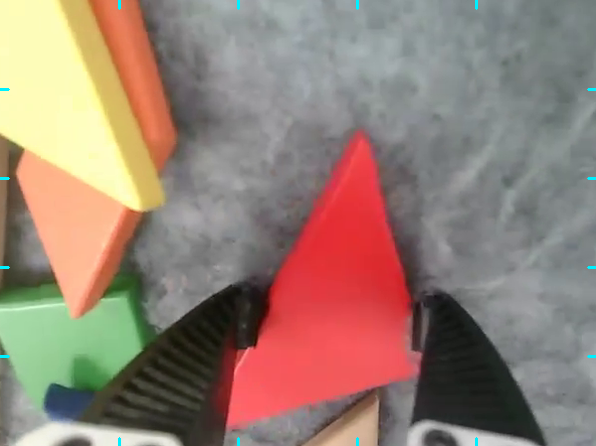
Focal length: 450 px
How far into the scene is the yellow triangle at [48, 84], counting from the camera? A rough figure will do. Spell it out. eight centimetres
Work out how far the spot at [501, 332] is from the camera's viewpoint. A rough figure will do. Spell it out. twelve centimetres
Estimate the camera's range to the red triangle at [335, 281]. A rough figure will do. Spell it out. eleven centimetres
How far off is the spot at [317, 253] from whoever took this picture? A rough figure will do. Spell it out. eleven centimetres
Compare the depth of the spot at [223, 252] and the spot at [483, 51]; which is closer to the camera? the spot at [483, 51]
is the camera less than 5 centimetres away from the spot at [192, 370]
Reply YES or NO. NO
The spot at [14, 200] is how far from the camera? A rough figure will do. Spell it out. eleven centimetres
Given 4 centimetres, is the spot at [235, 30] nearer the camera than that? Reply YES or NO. NO
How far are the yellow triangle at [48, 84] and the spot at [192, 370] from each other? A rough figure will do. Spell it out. six centimetres
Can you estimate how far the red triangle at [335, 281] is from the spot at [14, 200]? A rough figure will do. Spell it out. eight centimetres
